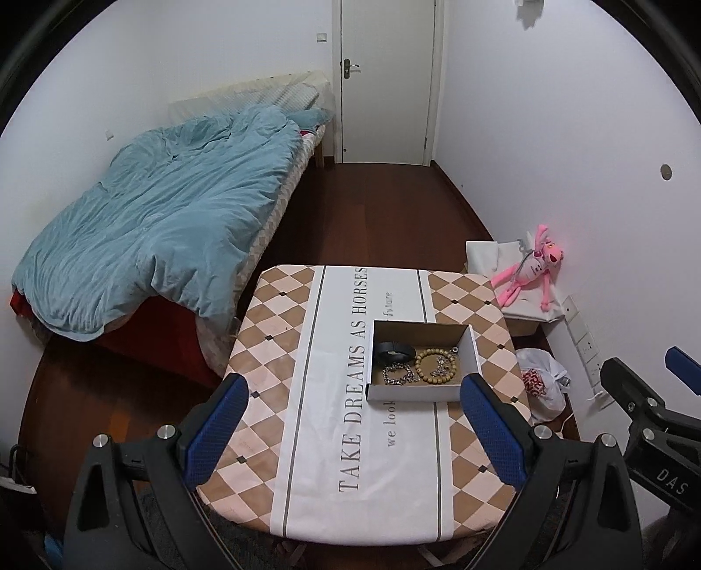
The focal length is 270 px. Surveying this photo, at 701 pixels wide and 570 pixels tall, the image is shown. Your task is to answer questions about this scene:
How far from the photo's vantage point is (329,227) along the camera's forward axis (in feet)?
5.193

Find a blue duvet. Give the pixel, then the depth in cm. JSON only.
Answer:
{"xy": [153, 219], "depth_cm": 68.7}

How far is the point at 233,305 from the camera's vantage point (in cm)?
56.8

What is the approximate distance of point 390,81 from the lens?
1.749 m

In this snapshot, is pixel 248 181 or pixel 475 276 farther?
pixel 248 181

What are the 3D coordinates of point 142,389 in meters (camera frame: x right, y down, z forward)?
(-0.879, 0.381, 0.820)

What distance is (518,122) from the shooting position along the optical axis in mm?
923

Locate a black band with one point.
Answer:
(396, 350)

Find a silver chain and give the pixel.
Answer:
(396, 374)

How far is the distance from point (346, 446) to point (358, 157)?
2.530 metres

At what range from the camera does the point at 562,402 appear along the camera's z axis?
2.289 ft

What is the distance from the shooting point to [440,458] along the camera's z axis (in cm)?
35.5

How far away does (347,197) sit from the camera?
1859 millimetres

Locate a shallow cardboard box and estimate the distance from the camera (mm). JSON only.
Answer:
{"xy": [471, 350], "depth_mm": 424}

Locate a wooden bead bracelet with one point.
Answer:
(435,366)

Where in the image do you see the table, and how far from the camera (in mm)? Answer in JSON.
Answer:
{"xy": [280, 420], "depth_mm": 400}

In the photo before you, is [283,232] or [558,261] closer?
[558,261]

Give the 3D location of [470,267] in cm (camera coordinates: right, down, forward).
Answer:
(51.6, -13.5, 109.4)

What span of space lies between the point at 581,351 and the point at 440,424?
74.2cm

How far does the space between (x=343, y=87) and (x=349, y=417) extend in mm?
2438

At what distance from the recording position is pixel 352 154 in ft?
7.597

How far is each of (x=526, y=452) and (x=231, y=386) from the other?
0.362 feet

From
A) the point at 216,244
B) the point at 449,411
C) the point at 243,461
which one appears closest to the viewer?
the point at 243,461
